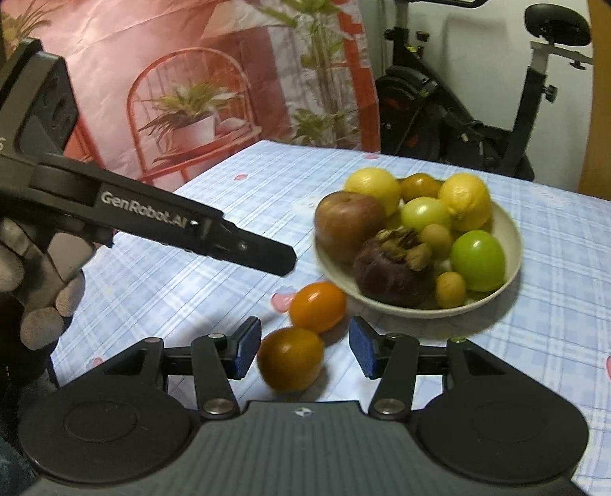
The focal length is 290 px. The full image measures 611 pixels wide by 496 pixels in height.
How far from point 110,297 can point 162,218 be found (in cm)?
27.6

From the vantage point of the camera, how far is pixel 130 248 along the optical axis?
375mm

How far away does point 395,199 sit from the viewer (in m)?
0.27

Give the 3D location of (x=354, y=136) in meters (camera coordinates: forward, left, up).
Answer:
(1.083, -0.195, 0.440)

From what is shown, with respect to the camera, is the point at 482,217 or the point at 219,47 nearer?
the point at 482,217

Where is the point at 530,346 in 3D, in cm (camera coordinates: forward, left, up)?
(15.1, -16.0, -7.0)

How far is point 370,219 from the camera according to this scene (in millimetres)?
218

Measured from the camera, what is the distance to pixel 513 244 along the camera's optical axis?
204 mm

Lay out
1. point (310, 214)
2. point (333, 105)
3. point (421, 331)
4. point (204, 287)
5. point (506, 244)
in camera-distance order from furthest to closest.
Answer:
point (333, 105)
point (310, 214)
point (204, 287)
point (506, 244)
point (421, 331)

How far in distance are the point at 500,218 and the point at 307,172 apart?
0.945 ft

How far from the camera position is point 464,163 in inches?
36.99

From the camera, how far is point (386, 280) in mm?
178

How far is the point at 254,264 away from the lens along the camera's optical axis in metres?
0.14

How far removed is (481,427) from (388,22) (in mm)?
1670

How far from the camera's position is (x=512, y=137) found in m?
0.69

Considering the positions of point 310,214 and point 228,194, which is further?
point 228,194

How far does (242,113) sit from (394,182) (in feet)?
2.51

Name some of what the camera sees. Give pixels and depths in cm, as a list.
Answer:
- blue checked cloth (539, 345): 14.9 cm
- printed backdrop (208, 91): 77.7 cm
- large red apple (346, 226): 21.8 cm
- exercise bike (478, 126): 66.0 cm
- beige plate (512, 232): 21.3 cm
- dark mangosteen (391, 272): 17.6 cm
